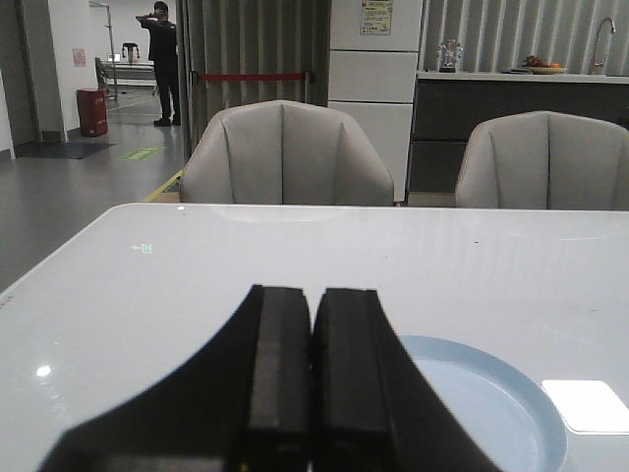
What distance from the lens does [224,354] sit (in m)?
0.086

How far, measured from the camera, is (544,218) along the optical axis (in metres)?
0.878

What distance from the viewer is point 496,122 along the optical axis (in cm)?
112.5

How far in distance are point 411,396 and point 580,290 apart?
0.617 m

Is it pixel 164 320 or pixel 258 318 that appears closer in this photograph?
pixel 258 318

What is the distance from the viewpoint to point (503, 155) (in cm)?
108.5

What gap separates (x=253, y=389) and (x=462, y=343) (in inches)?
16.04

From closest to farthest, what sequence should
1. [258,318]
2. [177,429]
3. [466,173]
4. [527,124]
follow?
[177,429], [258,318], [466,173], [527,124]

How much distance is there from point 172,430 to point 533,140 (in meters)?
1.178

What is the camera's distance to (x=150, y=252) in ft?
2.290

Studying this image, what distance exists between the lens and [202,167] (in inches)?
42.75

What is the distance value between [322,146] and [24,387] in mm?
863

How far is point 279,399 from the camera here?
0.251ft

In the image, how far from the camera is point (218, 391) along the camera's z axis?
7.4 cm

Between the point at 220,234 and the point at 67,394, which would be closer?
the point at 67,394

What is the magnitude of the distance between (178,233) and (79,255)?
146mm

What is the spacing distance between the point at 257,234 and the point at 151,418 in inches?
27.94

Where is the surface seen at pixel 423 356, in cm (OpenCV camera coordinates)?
(10.3, 13.6, 46.3)

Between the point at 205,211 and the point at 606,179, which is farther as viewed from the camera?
the point at 606,179

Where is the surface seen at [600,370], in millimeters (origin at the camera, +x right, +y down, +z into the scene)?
(263, 144, 448)

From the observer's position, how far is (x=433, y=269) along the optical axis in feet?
2.153

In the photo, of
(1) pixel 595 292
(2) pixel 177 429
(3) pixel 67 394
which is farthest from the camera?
(1) pixel 595 292

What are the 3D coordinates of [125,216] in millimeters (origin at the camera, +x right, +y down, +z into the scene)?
(-331, 4, 842)
